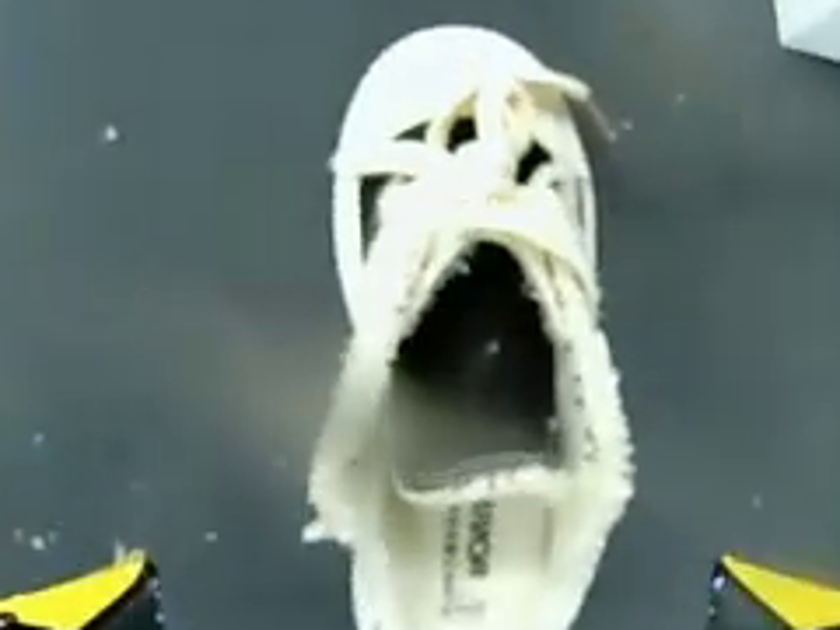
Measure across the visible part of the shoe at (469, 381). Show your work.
Physical span: about 7.7 cm
Endpoints: (344, 373), (616, 392)
Span in the image = sqrt((616 - 344)^2 + (392 - 373)^2) = 273 px
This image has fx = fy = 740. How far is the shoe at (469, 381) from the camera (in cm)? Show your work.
Depth = focal length * physical span / span in the image = 740 * 7.7 / 273 = 20.9 cm
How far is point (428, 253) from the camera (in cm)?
21.6
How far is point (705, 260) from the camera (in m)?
0.318
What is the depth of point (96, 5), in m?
0.282
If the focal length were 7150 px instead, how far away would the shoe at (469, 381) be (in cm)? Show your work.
Depth = focal length * physical span / span in the image = 7150 * 7.7 / 273 = 201.7 cm
